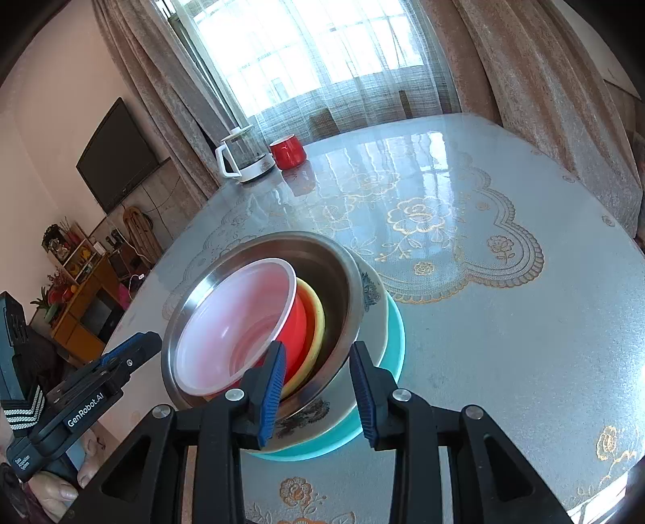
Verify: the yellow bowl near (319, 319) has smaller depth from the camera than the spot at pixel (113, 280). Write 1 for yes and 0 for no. 1
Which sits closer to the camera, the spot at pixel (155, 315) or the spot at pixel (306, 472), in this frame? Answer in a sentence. The spot at pixel (306, 472) is in front.
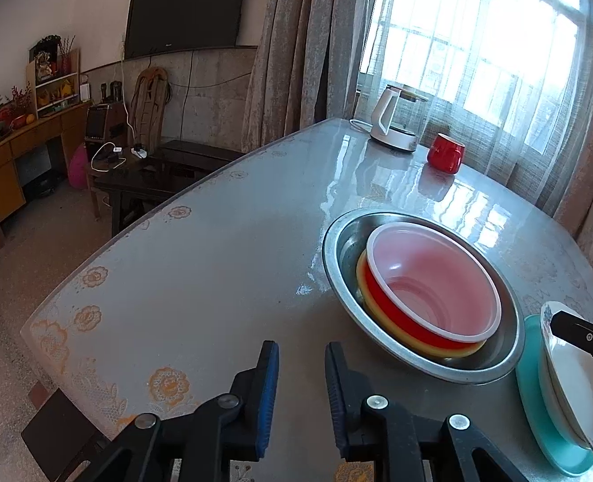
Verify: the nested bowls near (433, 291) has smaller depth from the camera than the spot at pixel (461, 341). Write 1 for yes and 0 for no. 0
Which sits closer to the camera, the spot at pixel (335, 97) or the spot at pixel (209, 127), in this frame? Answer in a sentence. The spot at pixel (335, 97) is in front.
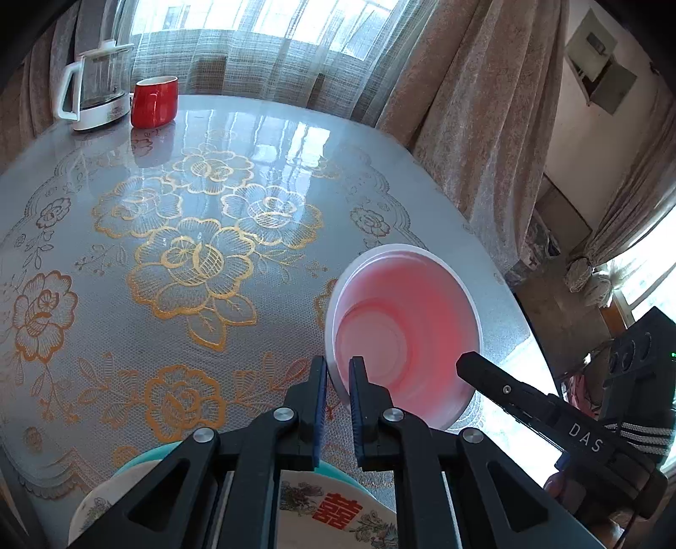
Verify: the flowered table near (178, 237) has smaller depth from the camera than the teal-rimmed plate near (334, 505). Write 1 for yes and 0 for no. 0
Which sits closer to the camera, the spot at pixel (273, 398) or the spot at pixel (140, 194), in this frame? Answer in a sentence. The spot at pixel (273, 398) is in front.
